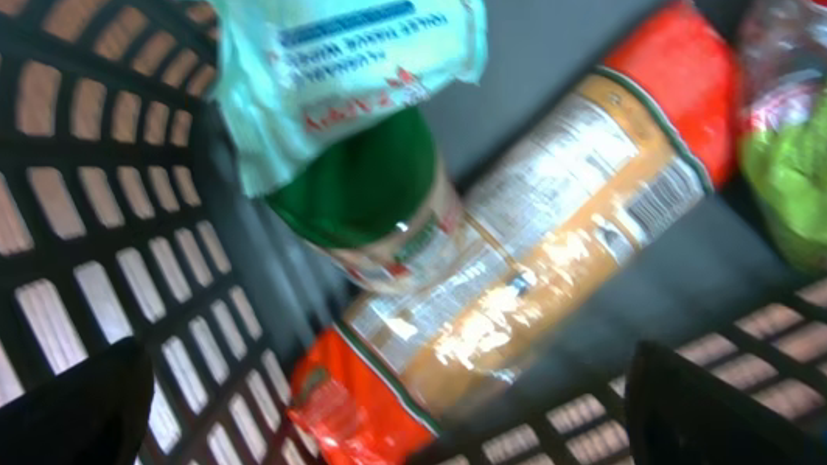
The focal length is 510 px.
Q1. How would the gripper need to translate, in its own coordinates, for its tips to touch the green bag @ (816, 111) (inches)?
A1. Right 7.4 in, up 0.3 in, forward 5.5 in

Q2. how far till the fingertips are even with the green-capped container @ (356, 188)
Answer in inches.
A2. ~3.4 in

Q3. Check the distance from my fingertips to the pale-green pouch. Answer in inches.
A3. ~4.3 in

Q4. Which way is the long orange packet, left or right of the gripper jaws?
A4. Right

Q5. lateral offset of the green-capped container from the end effector's fingertips. Answer in inches.
A5. Left 0.3 in

Q6. What distance along the pointing axis separates the jaws from the long orange packet (inches)?
A6. ~5.1 in

